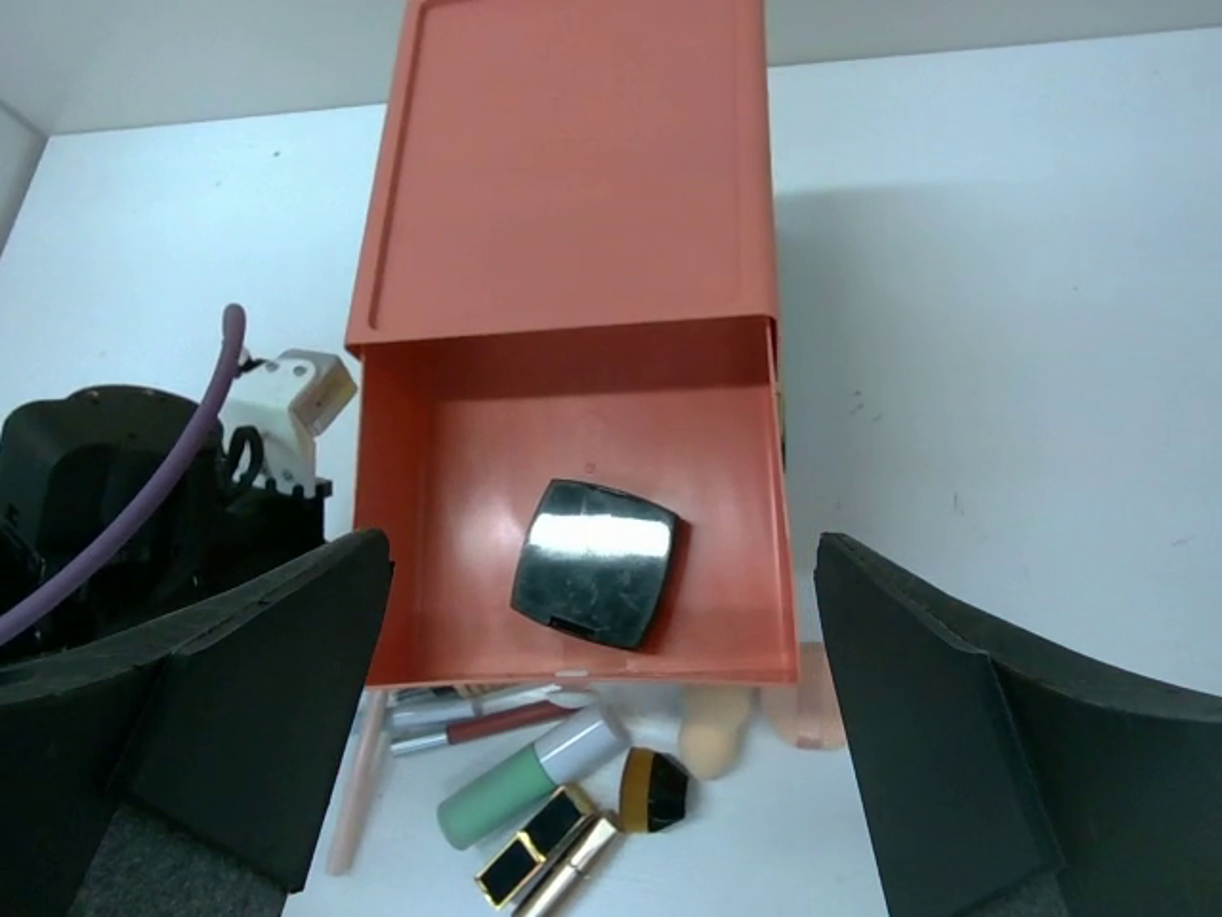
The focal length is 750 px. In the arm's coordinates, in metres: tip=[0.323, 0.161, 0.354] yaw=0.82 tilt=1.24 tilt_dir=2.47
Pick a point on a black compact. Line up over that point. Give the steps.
Black compact: at (596, 558)
Going straight down, the gripper lands at: (723, 651)
Error right in the picture ≈ -0.051 m
Error up in the picture ≈ 0.039 m
Picture right, in the arm's axes = (cos(yaw), sin(yaw)) = (cos(0.82), sin(0.82)) = (0.682, 0.731)
Picture up, in the arm's axes = (-sin(yaw), cos(yaw)) = (-0.731, 0.682)
Move = error right · picture right + error up · picture up = -0.051 · (0.682, 0.731) + 0.039 · (-0.731, 0.682) = (-0.063, -0.011) m
Goal = tip + move = (0.323, 0.161) + (-0.063, -0.011) = (0.260, 0.150) m
Distance to move = √((-0.063)² + (-0.011)²) = 0.064 m
Lined up already (within 0.02 m)? 0.064 ≥ 0.02, so no
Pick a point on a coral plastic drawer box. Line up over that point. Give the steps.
Coral plastic drawer box: at (566, 297)
Going straight down, the gripper lands at: (723, 651)
Error right in the picture ≈ -0.050 m
Error up in the picture ≈ 0.135 m
Picture right, in the arm's axes = (cos(yaw), sin(yaw)) = (cos(0.82), sin(0.82)) = (0.682, 0.731)
Picture up, in the arm's axes = (-sin(yaw), cos(yaw)) = (-0.731, 0.682)
Move = error right · picture right + error up · picture up = -0.050 · (0.682, 0.731) + 0.135 · (-0.731, 0.682) = (-0.133, 0.056) m
Goal = tip + move = (0.323, 0.161) + (-0.133, 0.056) = (0.190, 0.217) m
Distance to move = √((-0.133)² + 0.056²) = 0.144 m
Lined up already (within 0.02 m)? 0.144 ≥ 0.02, so no
